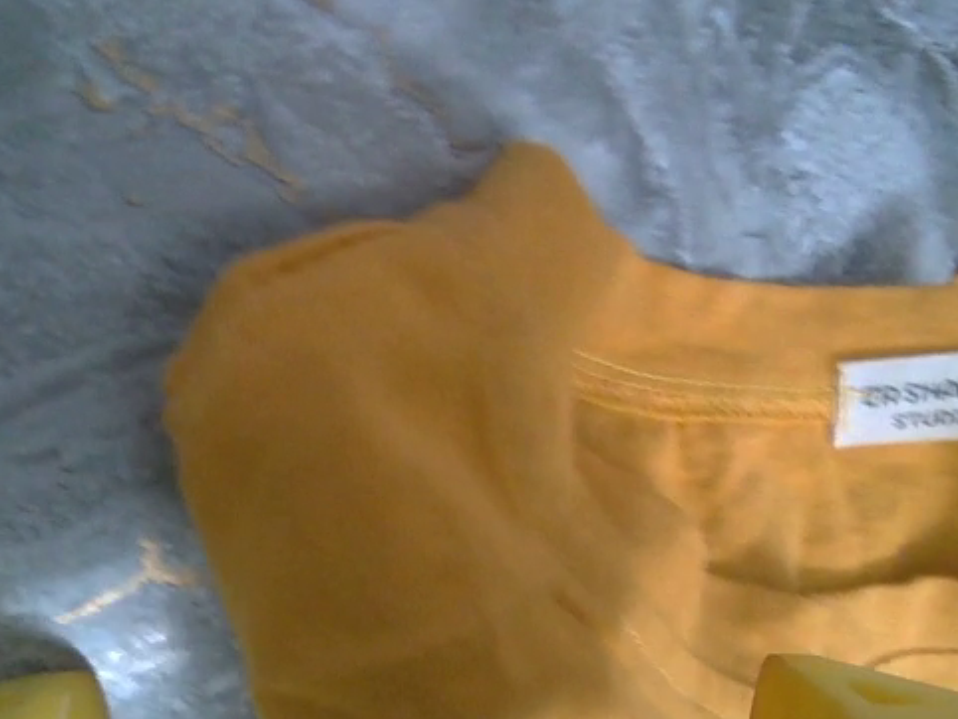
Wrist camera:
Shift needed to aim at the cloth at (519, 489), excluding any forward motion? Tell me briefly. Approximately 11 millimetres right and 26 millimetres up.
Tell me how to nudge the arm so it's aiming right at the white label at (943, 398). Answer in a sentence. You'd go 100 millimetres right and 11 millimetres up.
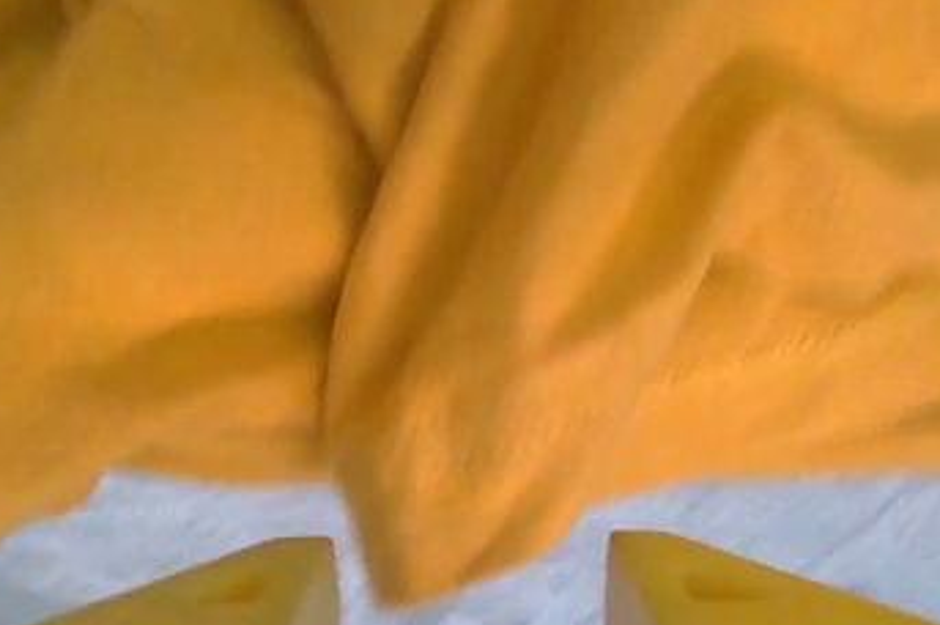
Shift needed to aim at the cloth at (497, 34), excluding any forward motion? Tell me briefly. Approximately 4 millimetres right and 28 millimetres up.
